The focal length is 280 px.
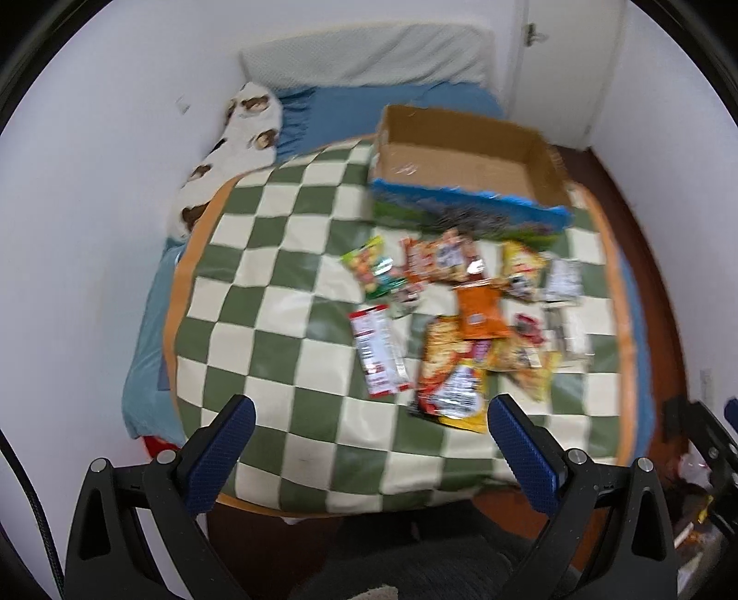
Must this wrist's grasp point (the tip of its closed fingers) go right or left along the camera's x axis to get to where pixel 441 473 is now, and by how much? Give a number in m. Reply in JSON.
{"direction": "right", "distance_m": 0.095}

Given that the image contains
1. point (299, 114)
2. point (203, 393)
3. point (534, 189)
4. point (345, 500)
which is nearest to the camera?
point (345, 500)

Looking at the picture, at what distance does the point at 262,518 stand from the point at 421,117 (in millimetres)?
1437

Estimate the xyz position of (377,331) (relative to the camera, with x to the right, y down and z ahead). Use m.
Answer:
(0.012, 0.030, 0.401)

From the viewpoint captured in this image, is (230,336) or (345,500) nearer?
(345,500)

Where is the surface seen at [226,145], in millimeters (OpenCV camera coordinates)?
(-644, -742, 1011)

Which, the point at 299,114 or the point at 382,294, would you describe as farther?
the point at 299,114

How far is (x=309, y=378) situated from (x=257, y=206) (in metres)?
0.329

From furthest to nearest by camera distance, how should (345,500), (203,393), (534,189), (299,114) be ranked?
(299,114), (534,189), (203,393), (345,500)

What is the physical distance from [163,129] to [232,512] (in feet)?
5.298

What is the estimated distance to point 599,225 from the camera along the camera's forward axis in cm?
43.2

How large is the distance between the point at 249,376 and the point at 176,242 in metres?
0.797

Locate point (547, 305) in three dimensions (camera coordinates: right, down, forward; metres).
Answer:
(0.287, -0.008, 0.397)

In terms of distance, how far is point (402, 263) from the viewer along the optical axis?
427 millimetres

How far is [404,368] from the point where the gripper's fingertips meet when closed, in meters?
0.265

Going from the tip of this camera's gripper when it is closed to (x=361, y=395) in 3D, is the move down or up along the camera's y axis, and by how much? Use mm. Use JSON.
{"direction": "down", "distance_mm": 79}

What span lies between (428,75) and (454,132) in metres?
1.281

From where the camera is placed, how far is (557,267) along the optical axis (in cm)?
41.6

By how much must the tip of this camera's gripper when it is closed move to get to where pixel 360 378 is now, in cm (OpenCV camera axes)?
(-1.1, 5.8, 24.9)

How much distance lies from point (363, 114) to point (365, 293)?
1.151 m

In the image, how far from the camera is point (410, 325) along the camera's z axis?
405 mm

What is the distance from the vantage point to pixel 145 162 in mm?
672

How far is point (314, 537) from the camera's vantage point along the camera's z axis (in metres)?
0.869

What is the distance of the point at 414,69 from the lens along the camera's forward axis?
1.194 m

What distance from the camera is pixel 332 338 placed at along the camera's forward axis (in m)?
0.399

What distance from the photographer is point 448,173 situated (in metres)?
0.484

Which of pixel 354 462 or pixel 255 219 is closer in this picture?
pixel 354 462
